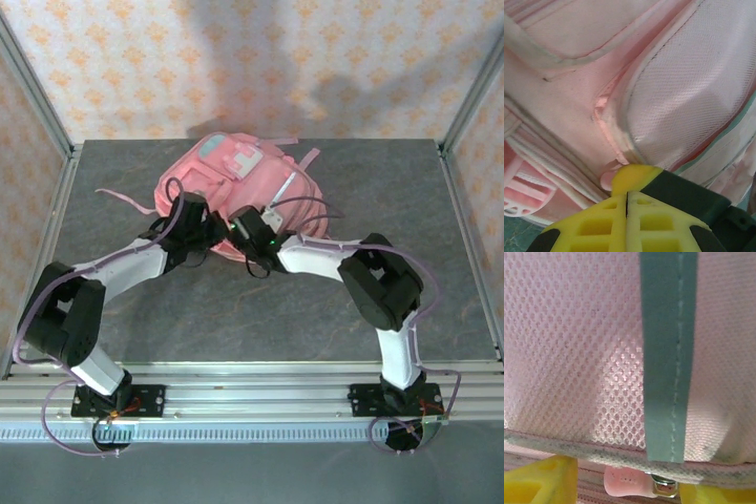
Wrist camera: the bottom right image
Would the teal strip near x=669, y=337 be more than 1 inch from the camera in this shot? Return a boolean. True
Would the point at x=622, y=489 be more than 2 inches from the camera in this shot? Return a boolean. True
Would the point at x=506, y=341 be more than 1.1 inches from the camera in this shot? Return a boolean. True
